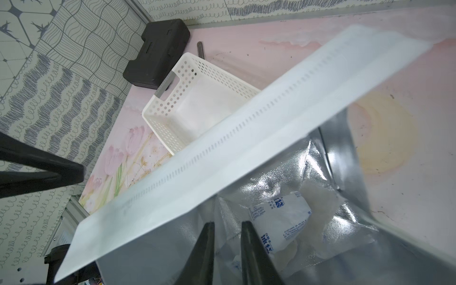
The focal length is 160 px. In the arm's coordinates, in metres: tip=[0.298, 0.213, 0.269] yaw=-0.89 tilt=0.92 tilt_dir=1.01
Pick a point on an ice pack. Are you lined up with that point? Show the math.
Ice pack: pixel (280, 222)
Spot straight below the gripper: (271, 217)
Error right in the picture: about 0.013 m
Error up in the picture: about -0.006 m
Picture right, in the arm's axes = (cos(yaw), sin(yaw)) = (cos(-0.89), sin(-0.89)) = (0.629, -0.777)
Picture up, in the arm's axes = (-sin(yaw), cos(yaw)) = (0.777, 0.629)
Move = error right * picture right + error up * picture up = 0.013 * (0.629, -0.777) + (-0.006) * (0.777, 0.629) = (0.004, -0.014) m
Goal = tip + move = (0.298, 0.213) + (0.004, -0.014) = (0.302, 0.199) m
Length of the move = sqrt(0.004^2 + (-0.014)^2) = 0.015 m
Lined up (within 0.02 m)? 0.015 < 0.02, so yes
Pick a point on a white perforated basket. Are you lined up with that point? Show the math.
White perforated basket: pixel (197, 106)
Spot straight below the gripper: (271, 217)
Error right in the picture: about -0.197 m
Error up in the picture: about 0.276 m
Picture right, in the arm's axes = (cos(yaw), sin(yaw)) = (cos(-0.89), sin(-0.89)) = (0.629, -0.777)
Picture up, in the arm's axes = (-sin(yaw), cos(yaw)) = (0.777, 0.629)
Move = error right * picture right + error up * picture up = -0.197 * (0.629, -0.777) + 0.276 * (0.777, 0.629) = (0.091, 0.327) m
Goal = tip + move = (0.298, 0.213) + (0.091, 0.327) = (0.389, 0.540) m
Length of the move = sqrt(0.091^2 + 0.327^2) = 0.339 m
Lined up (within 0.02 m)? 0.339 >= 0.02, so no
